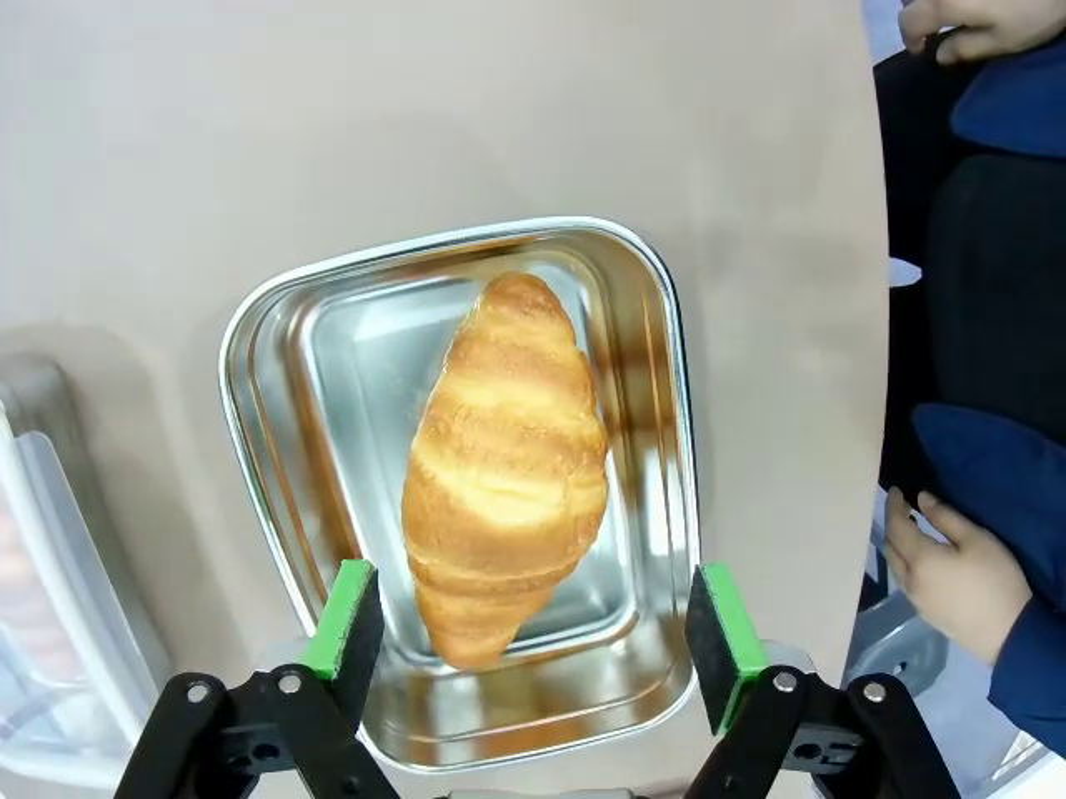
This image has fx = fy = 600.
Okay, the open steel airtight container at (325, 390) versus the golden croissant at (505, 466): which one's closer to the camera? The golden croissant.
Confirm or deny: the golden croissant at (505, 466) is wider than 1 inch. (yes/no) Yes.
